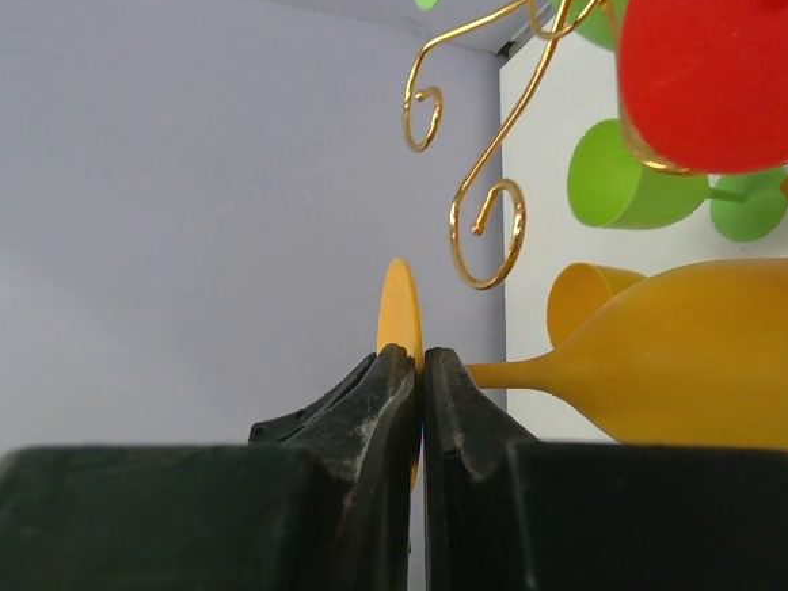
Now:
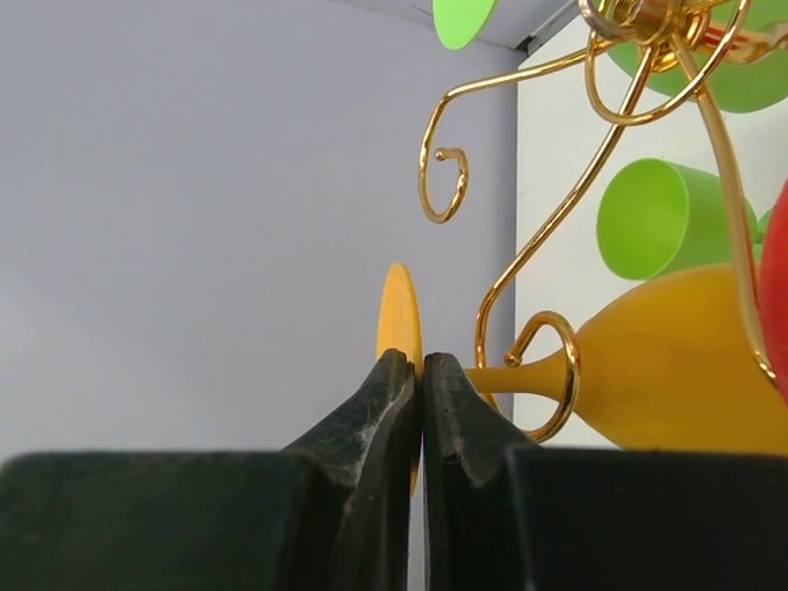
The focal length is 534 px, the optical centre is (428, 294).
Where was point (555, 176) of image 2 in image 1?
[536, 167]
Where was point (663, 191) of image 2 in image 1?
[623, 151]
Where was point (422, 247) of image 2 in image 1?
[414, 237]
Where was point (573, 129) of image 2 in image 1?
[551, 122]
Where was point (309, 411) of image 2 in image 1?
[311, 391]
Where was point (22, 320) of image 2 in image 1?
[41, 304]
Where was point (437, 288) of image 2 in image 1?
[429, 275]
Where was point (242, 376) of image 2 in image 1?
[246, 357]
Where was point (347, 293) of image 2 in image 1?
[345, 280]
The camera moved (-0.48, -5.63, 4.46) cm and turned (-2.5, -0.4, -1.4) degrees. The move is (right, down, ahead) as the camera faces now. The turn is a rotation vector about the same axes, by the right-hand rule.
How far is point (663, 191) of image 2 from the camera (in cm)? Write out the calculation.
Match in image 1: (623, 151)
Lens distortion: small
With the camera's turn undone = (623, 151) rotated by (2.5, 0.4, 1.4) degrees = (634, 130)
Parallax in y = 130 - 191 = -61 px
Pixels from centre = 130 - 294 = -164 px
Depth = (focal length × move down - pixels from centre × move ahead) / parallax = (534 × (-5.63) - (-164) × 4.46) / (-61) = (-3006.42 - (-731.44)) / (-61) = -2274.98 / (-61) = 37.3 cm
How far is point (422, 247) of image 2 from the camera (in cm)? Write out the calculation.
Match in image 1: (414, 237)
Lens distortion: small
With the camera's turn undone = (414, 237) rotated by (2.5, 0.4, 1.4) degrees = (419, 213)
Parallax in y = 213 - 247 = -34 px
Pixels from centre = 213 - 294 = -81 px
Depth = (focal length × move down - pixels from centre × move ahead) / parallax = (534 × (-5.63) - (-81) × 4.46) / (-34) = (-3006.42 - (-361.26)) / (-34) = -2645.16 / (-34) = 77.8 cm
